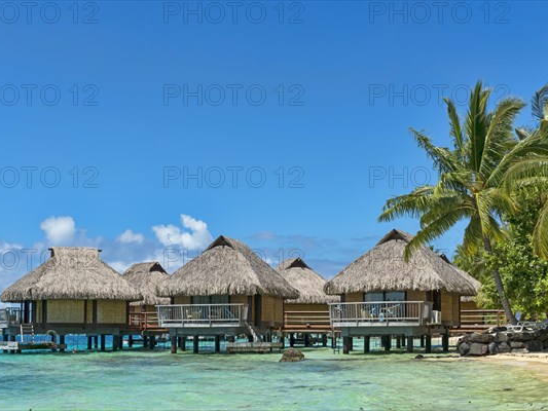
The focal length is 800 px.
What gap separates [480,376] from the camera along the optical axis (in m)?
18.7

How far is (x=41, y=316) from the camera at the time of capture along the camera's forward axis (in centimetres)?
3647

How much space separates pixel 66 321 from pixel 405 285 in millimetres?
16279

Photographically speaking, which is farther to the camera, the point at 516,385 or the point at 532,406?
the point at 516,385

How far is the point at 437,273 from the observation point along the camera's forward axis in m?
29.7

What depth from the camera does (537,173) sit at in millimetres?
21070

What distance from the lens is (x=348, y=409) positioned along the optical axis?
1427cm

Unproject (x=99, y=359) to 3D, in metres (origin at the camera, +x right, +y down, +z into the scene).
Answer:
(-6.80, 5.98, 31.11)

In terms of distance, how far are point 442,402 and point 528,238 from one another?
10.3 m

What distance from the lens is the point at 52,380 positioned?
2149 centimetres

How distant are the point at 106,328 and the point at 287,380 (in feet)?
64.5

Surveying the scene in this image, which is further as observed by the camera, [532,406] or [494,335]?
[494,335]

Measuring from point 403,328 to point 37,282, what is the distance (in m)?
17.3

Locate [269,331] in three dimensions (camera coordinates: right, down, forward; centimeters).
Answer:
(-18, 548, 3488)

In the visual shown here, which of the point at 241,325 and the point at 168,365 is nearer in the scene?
the point at 168,365

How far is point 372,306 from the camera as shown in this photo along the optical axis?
30.0 meters

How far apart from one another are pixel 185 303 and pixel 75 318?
5886 mm

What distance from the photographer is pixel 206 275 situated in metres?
33.2

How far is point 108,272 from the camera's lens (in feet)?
124

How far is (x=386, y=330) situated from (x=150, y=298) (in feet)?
57.5

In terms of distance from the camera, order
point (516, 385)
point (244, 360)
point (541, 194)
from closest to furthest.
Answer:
point (516, 385)
point (541, 194)
point (244, 360)

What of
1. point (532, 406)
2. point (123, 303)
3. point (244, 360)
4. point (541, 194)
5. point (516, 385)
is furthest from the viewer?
point (123, 303)

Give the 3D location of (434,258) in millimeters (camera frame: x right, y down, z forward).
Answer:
(6355, 2099, 31830)
